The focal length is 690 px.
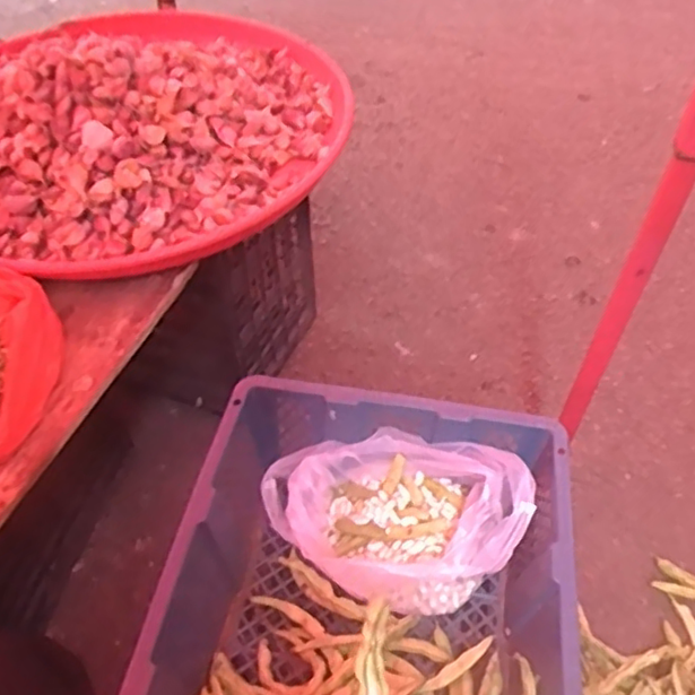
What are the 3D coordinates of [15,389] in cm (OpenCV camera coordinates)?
(-33.0, 4.2, 69.2)

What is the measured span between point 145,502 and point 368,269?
0.66m

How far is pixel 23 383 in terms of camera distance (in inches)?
27.44

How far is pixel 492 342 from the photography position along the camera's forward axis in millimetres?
1354

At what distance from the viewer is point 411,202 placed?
1657 mm

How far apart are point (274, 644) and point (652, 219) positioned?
58.2 cm

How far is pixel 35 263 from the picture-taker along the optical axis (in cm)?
78.6

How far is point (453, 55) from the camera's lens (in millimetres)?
2080

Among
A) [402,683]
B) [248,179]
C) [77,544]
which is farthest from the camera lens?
[77,544]

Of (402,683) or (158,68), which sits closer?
(402,683)

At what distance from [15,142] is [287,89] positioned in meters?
0.40

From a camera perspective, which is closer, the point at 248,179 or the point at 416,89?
the point at 248,179

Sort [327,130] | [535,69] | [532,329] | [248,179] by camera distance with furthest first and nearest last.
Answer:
[535,69] > [532,329] > [327,130] > [248,179]

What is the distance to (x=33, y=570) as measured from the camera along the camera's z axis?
40.60 inches

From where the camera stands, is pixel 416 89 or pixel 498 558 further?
pixel 416 89

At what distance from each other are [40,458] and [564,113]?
1676 mm

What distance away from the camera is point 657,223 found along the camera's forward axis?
695 mm

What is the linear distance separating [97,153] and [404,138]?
1.12 m

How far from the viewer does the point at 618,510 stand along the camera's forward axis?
3.612 ft

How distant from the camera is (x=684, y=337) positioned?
1.34 meters

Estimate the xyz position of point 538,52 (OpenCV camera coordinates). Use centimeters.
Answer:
(58.0, -89.5, 209.5)

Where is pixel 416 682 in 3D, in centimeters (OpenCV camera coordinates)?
(6.7, 32.4, 66.3)

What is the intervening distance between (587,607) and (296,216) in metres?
0.78
